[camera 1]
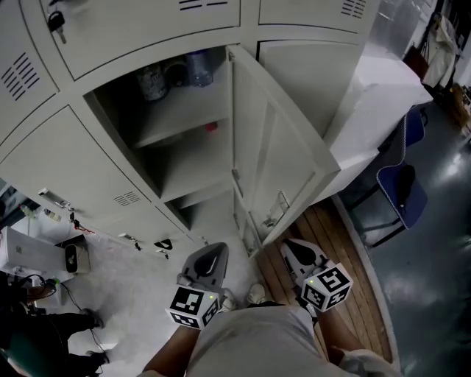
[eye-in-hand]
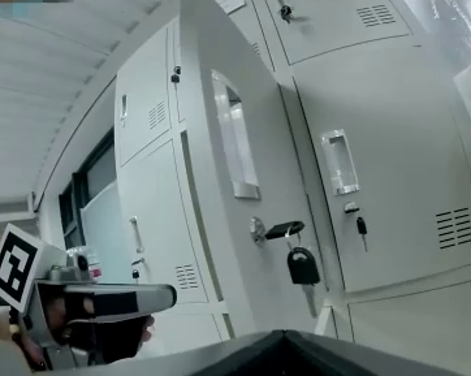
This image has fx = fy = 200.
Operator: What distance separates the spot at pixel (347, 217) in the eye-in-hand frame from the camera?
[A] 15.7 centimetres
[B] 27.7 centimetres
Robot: B
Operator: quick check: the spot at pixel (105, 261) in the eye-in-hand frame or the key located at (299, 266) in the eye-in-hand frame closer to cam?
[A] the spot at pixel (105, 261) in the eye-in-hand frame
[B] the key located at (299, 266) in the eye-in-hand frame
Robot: B
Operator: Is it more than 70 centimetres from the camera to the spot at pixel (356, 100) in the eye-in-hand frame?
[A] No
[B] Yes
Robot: A
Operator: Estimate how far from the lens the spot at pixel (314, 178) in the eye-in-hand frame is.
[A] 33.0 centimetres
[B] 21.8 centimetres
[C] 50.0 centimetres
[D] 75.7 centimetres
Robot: A
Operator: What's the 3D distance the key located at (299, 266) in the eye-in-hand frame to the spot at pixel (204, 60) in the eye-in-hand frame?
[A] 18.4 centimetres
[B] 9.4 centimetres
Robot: A
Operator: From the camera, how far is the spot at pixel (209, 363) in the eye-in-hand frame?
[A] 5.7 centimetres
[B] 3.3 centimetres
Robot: A
